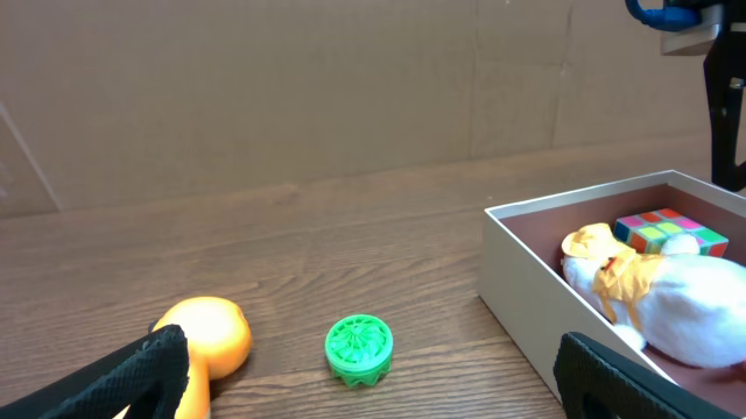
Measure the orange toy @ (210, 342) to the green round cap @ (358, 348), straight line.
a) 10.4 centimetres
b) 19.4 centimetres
a

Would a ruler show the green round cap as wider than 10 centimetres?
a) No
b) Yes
a

